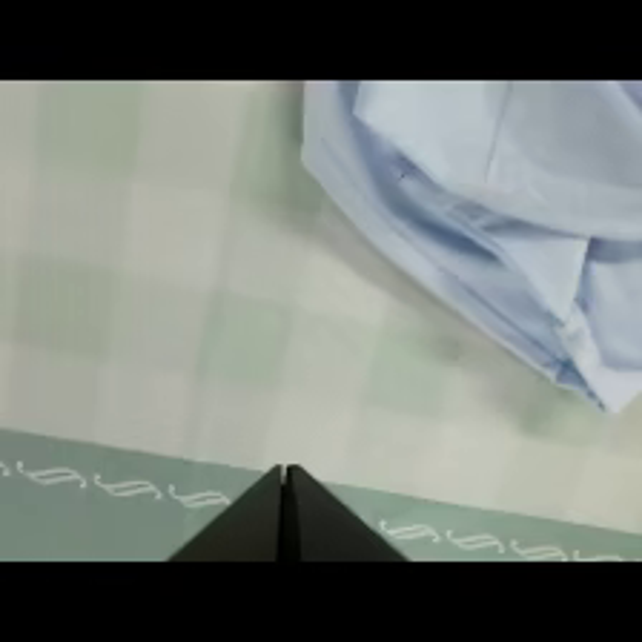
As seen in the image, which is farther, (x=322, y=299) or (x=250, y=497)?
(x=322, y=299)

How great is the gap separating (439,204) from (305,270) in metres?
0.065

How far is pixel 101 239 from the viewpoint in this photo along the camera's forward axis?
0.284 m

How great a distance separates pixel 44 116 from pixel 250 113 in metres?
0.084

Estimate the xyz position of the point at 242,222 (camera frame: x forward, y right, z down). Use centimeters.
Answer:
(28.7, -1.6, -5.9)

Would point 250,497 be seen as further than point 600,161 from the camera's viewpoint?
No

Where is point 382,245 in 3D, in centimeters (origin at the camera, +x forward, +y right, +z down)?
(29.6, 4.7, -5.0)

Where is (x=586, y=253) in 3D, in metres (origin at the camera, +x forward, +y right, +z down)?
(0.298, 0.139, -0.047)

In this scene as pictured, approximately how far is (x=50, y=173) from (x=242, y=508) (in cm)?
18.3

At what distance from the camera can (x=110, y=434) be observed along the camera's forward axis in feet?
1.024

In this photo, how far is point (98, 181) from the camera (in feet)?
0.908

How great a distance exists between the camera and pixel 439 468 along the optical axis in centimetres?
33.3

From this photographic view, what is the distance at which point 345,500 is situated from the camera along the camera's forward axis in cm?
33.3

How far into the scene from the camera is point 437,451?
1.082 ft

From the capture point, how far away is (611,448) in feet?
1.110

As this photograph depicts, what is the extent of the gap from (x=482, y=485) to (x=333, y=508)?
20.3 cm

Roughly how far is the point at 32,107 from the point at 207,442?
0.540 ft

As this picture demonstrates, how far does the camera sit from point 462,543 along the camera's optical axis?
346 millimetres

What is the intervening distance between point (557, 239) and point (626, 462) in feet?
0.434

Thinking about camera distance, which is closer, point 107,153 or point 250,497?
point 250,497

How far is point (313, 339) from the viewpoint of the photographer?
30.7cm
